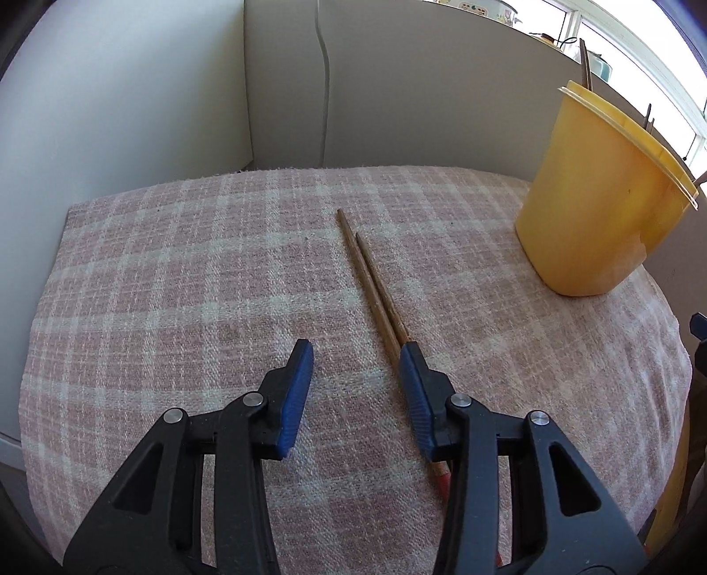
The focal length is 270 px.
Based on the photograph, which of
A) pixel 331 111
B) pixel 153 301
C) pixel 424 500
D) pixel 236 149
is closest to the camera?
pixel 424 500

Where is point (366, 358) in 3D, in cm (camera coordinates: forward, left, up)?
(12.9, -0.6, -3.8)

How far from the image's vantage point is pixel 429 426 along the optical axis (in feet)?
0.22

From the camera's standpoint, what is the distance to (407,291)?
0.508 ft

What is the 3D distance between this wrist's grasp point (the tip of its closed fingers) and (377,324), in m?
0.02

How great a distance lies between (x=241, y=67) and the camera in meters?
0.30

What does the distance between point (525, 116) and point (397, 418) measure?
0.35 metres

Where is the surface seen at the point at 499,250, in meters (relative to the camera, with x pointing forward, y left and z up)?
(0.188, -0.111, 0.023)

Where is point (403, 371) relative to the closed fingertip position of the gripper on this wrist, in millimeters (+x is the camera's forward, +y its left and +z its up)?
(-28, -19, -1)

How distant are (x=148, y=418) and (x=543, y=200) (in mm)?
254

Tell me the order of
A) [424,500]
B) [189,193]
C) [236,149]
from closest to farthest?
[424,500] < [189,193] < [236,149]

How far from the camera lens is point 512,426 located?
62 millimetres

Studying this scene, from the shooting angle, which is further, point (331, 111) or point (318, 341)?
point (331, 111)

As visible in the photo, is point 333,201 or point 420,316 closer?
point 420,316

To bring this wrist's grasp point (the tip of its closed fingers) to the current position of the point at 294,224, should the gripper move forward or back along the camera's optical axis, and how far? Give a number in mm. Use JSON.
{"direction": "forward", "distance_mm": 45}

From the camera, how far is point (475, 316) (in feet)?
0.49

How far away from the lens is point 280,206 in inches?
7.26

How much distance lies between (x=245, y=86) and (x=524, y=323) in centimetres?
48.3

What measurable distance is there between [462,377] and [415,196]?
0.15m

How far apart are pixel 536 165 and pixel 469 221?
203 mm

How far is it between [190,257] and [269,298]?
6.3 centimetres

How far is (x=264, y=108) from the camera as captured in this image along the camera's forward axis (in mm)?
358

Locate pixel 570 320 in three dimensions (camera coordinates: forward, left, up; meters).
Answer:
(0.157, -0.163, -0.031)

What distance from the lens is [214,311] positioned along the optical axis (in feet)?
0.43

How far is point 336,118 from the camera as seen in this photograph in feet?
1.12

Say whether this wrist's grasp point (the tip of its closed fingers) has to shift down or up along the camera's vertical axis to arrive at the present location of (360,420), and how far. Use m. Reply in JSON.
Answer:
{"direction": "down", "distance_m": 0.028}

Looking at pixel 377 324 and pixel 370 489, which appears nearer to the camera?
pixel 370 489
